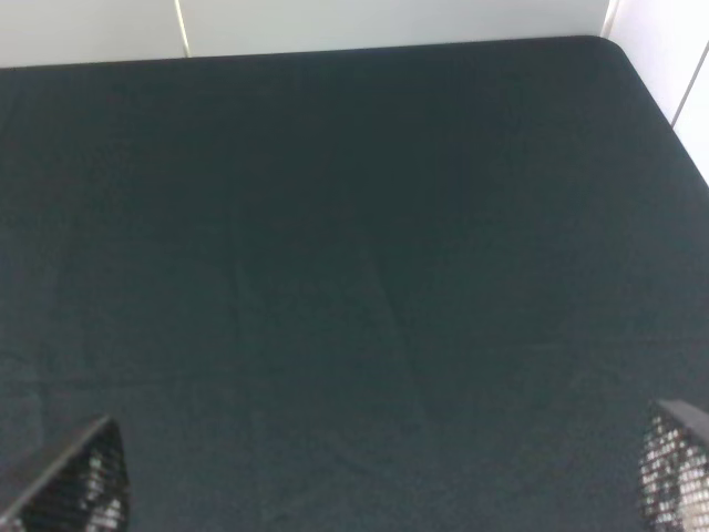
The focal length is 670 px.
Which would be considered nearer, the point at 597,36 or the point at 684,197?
the point at 684,197

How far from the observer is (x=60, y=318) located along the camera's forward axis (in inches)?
16.59

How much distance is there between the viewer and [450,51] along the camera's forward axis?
0.628 m

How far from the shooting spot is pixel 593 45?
2.083ft

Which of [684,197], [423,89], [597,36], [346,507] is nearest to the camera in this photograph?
[346,507]

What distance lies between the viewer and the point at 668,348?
16.19 inches

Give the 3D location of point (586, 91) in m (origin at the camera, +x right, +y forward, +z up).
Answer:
(0.198, 0.587, 0.152)

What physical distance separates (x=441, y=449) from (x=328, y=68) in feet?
1.228

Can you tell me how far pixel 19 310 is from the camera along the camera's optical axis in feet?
1.394

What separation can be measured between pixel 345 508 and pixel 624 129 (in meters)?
0.384

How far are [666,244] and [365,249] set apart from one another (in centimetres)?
20.7

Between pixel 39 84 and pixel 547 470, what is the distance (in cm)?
51.0

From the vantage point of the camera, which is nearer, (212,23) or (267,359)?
(267,359)

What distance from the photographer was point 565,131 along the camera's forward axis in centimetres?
55.1

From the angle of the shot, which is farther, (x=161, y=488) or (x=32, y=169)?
(x=32, y=169)

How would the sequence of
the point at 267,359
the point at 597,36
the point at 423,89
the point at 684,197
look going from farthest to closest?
the point at 597,36 → the point at 423,89 → the point at 684,197 → the point at 267,359

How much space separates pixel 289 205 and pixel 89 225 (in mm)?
140

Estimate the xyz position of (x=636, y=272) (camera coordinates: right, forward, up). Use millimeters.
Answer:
(185, 451, -3)

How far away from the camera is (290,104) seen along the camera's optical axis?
571 mm

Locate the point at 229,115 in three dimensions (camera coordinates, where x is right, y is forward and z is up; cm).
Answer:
(-10.5, 55.9, 12.5)

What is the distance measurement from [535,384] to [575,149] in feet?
0.740

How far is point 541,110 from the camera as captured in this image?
1.865ft

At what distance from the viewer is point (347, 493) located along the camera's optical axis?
35.0cm
